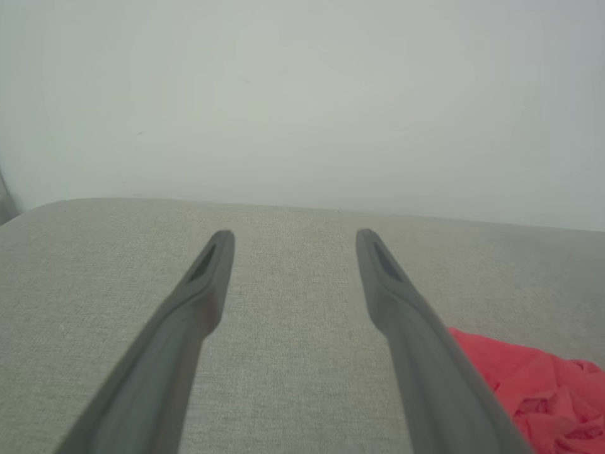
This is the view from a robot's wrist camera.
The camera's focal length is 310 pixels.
**Question:** How far away does the pale wall at (309, 94) sit from the point where this was shot (centimeters)?
**Answer:** 58.2 centimetres.

**Question:** How much is the distance from the garment at (566, 391) to the pale wall at (309, 94) (centimeters)?
**Answer:** 55.5 centimetres.

**Question:** Let me check the distance from the surface at (234, 38) to the surface at (391, 110). (Unit: centimeters)
**Answer:** 31.9 centimetres.

**Question:** Estimate the distance that separates the surface at (488, 45) and the surface at (581, 238). (Unit: centimeters)
**Answer:** 37.0 centimetres.

**Question:** Judging from the image, how far is the surface at (125, 36) from the surface at (144, 149) (centimeters)?
**Answer:** 21.2 centimetres.

